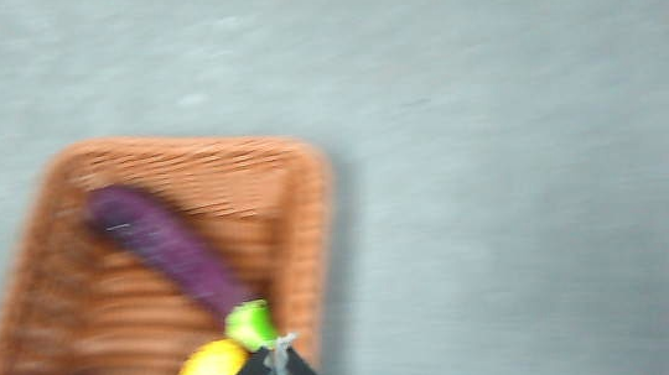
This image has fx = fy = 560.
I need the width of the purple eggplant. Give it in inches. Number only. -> 1.4
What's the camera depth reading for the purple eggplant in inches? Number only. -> 14.9
